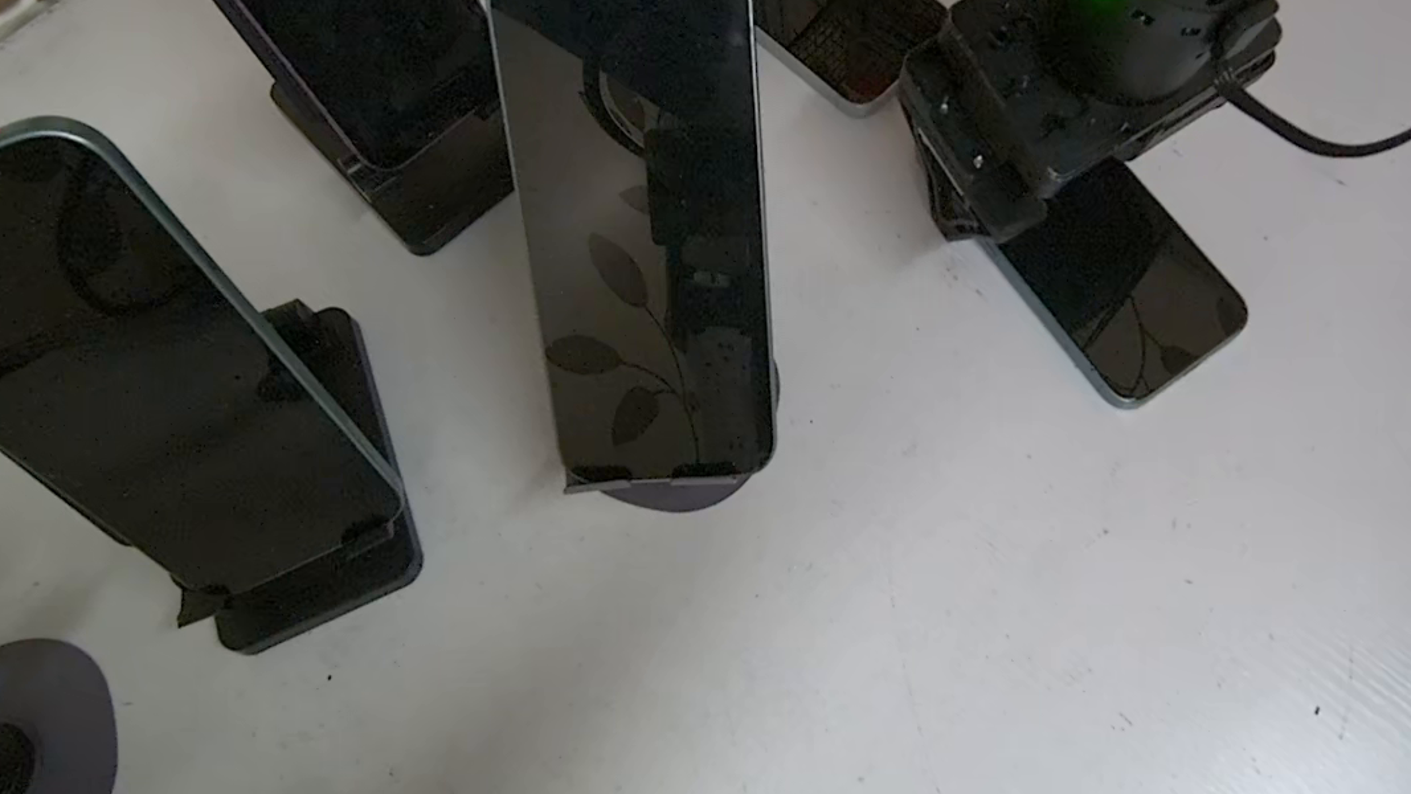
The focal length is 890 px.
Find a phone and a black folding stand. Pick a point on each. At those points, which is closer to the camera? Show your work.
Phone: pixel (620, 31), depth ≈ 24.0 cm
Black folding stand: pixel (425, 189), depth ≈ 37.8 cm
Depths: 24.0 < 37.8
Answer: phone
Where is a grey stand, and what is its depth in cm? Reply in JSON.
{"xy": [11, 736], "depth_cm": 29.9}
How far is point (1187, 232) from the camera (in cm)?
36.9
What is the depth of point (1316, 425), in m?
0.346
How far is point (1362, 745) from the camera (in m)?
0.304
